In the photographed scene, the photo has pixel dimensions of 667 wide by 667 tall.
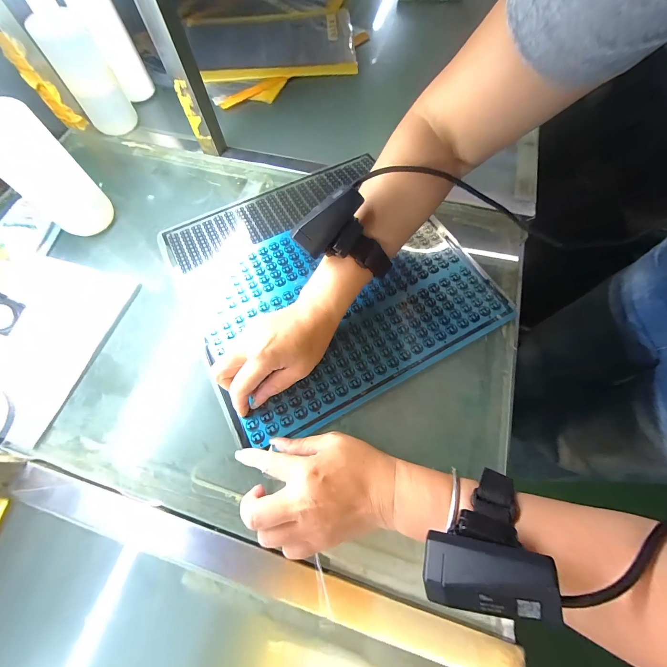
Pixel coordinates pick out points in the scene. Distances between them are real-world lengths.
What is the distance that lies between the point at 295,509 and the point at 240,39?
3.172ft

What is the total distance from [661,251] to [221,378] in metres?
0.65

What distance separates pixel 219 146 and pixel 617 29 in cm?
47.5

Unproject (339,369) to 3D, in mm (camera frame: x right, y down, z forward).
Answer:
(7, 41, 331)

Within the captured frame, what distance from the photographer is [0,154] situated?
12.68 inches

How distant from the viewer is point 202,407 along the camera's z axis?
1.077ft

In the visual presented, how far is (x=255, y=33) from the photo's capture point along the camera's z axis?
0.68m

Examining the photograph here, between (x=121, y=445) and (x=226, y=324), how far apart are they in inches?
6.54

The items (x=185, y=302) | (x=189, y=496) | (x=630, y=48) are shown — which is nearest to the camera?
(x=630, y=48)

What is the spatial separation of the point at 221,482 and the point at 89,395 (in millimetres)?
182

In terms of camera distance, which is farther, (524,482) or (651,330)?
(524,482)

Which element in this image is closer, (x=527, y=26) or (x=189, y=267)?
(x=527, y=26)

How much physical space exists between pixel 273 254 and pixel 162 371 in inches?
7.90

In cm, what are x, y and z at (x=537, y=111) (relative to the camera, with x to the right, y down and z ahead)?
(16.4, -17.7, 23.3)

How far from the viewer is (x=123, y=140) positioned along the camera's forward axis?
49.7cm

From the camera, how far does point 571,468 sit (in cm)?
61.4

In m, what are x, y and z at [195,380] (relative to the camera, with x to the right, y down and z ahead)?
(-0.161, 0.055, 0.341)

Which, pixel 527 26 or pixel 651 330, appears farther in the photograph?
pixel 651 330

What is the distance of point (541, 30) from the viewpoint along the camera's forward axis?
0.18 meters

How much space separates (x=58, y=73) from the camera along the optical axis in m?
0.44

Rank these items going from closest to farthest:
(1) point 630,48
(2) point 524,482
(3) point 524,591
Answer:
(3) point 524,591 < (1) point 630,48 < (2) point 524,482

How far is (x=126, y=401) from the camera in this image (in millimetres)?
326

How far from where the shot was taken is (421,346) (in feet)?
1.11
